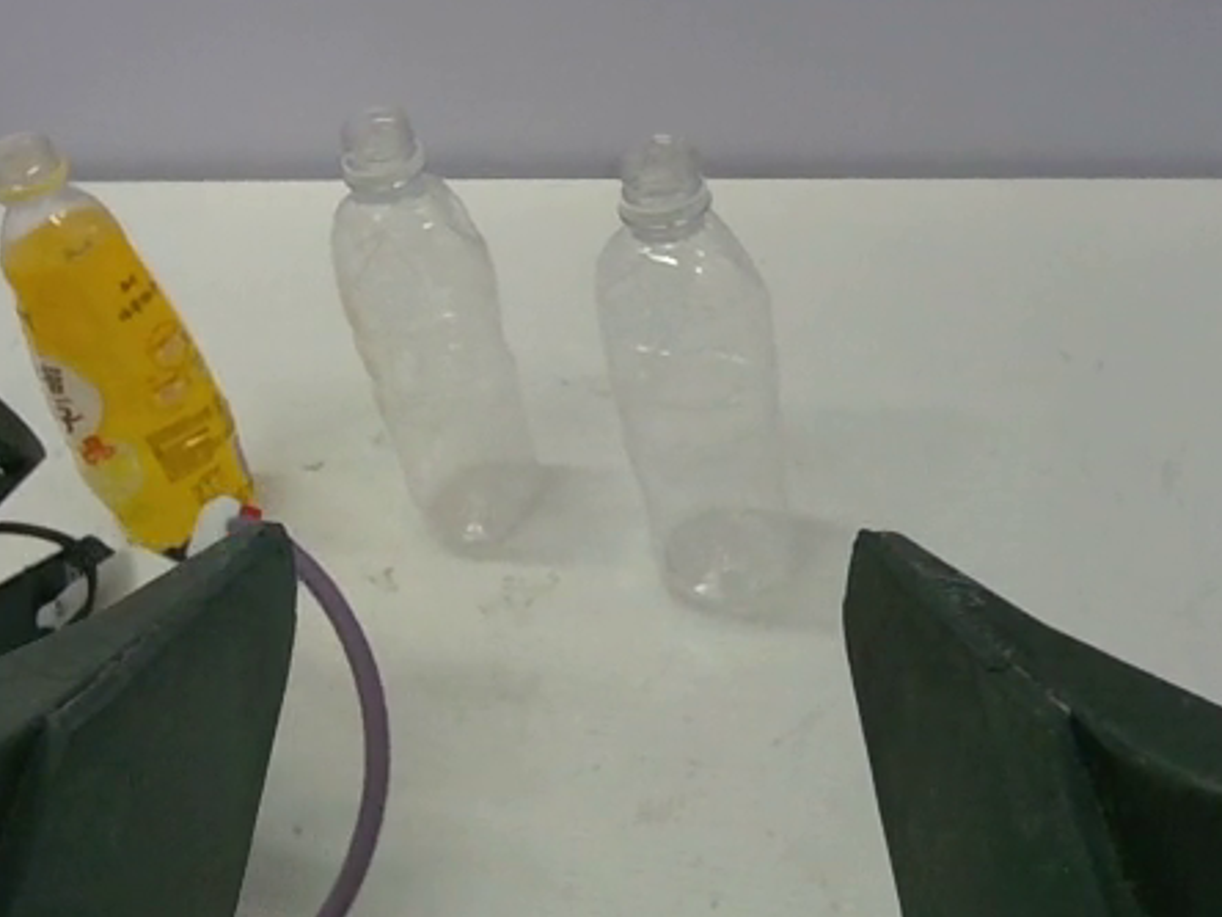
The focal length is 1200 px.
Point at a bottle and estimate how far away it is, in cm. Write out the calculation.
Location: (141, 414)
Edges: (39, 373), (169, 302)
Apparent size = sqrt((169 - 39)^2 + (373 - 302)^2) = 148 px
Actual size: about 6.2 cm
Distance = focal length * actual size / apparent size = 1200 * 6.2 / 148 = 50.3 cm
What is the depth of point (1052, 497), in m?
0.54
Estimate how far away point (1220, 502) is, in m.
0.52
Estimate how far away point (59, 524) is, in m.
0.63
